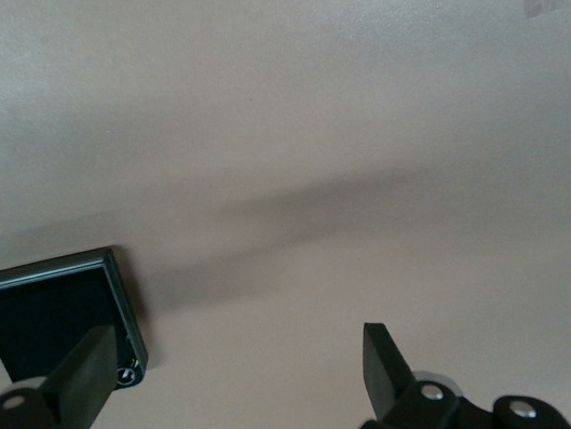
### Would the tool's pointing direction hit within 5 centimeters of the small squarish black phone near (55, 311)?
[A] Yes
[B] No
[B] No

### What's the remaining forward stroke to the small squarish black phone near (55, 311)?
[A] 5.8 centimeters
[B] 11.6 centimeters
[C] 16.3 centimeters
[D] 8.2 centimeters
[A] 5.8 centimeters

